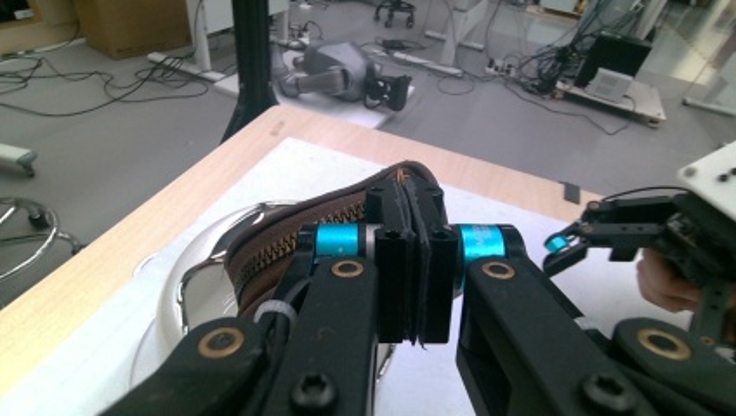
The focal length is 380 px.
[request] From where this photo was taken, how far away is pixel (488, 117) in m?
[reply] 2.02 m
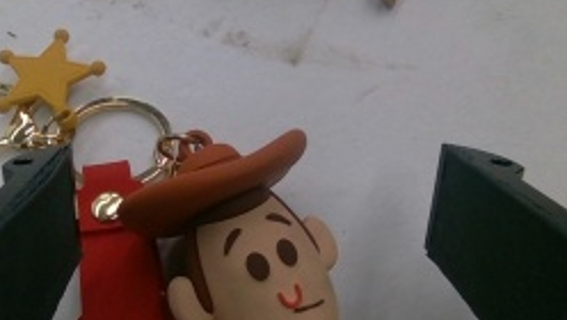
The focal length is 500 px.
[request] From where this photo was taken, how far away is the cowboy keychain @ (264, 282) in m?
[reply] 0.09 m
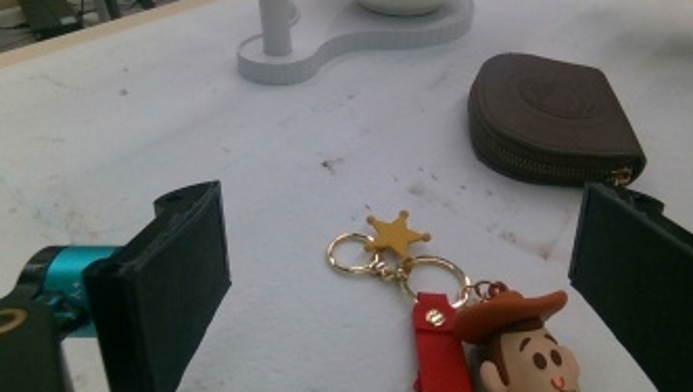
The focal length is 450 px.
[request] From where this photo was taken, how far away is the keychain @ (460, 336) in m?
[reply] 0.16 m
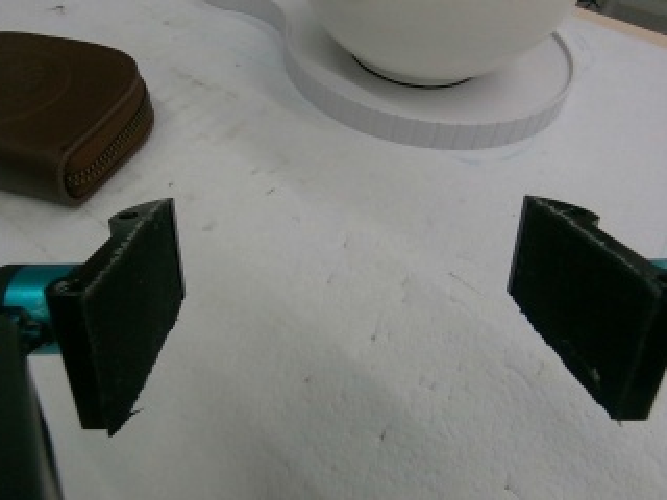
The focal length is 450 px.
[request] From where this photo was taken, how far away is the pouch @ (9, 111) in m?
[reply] 0.18 m
